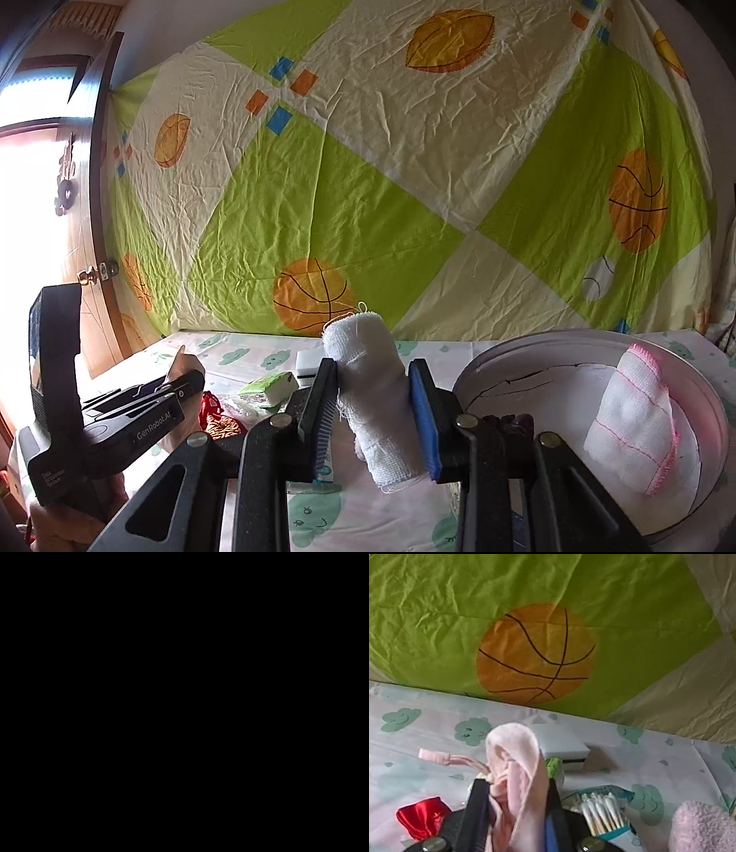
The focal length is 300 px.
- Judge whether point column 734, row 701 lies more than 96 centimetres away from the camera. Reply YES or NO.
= NO.
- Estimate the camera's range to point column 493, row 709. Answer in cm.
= 39.9
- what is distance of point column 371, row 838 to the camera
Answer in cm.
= 17.4
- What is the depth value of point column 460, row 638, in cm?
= 35.3
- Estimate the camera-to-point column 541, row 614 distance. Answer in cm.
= 33.8
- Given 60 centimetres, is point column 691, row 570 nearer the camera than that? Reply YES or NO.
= YES.
